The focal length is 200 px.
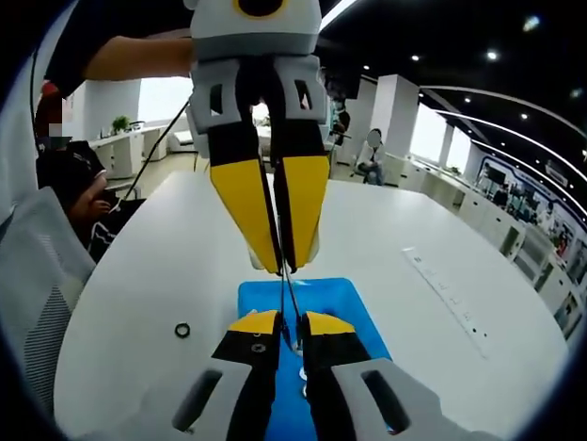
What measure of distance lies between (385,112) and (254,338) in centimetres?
450.3

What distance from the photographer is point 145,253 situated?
0.819 ft

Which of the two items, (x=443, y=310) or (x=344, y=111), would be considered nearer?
(x=443, y=310)

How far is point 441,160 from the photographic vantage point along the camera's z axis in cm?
439.1

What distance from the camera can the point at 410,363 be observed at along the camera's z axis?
6.29 inches

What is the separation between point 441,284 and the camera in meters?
0.29

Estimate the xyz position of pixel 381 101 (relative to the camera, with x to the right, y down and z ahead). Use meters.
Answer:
(1.901, -2.582, 3.452)

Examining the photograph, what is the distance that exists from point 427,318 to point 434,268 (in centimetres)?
15.5

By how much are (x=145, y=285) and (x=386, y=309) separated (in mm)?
332

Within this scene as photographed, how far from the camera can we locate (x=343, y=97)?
151.1 cm

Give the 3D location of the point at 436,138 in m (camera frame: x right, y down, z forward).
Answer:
(3.933, -2.248, 4.088)

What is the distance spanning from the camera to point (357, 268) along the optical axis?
31.2cm

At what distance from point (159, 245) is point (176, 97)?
178.81 inches

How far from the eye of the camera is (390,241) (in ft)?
1.33

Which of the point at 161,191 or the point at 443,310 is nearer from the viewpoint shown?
the point at 443,310

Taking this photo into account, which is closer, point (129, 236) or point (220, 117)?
point (220, 117)

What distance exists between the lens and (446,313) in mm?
228
